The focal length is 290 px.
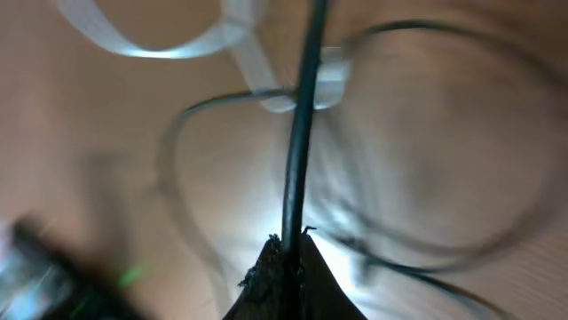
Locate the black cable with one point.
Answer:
(300,133)

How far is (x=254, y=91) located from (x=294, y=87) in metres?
0.04

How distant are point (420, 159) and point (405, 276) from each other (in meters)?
0.09

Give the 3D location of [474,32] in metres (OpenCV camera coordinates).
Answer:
(0.128, -0.084, 0.189)

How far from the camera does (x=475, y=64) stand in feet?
0.63

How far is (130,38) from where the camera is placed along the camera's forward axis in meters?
0.32

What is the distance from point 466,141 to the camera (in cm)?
19.9

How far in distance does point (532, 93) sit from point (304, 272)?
0.20 m

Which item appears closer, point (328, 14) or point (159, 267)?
point (328, 14)

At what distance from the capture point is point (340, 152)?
0.24 m

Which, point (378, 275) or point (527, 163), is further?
point (378, 275)

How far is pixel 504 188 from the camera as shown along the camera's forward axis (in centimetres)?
19.4

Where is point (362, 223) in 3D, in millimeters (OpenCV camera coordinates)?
(67, 53, 237)

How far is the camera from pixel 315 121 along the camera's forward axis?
24.2 centimetres

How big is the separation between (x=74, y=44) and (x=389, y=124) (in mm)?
388

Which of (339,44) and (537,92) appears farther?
(339,44)

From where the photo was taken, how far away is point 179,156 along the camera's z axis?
12.20 inches

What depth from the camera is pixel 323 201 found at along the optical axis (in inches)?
9.80
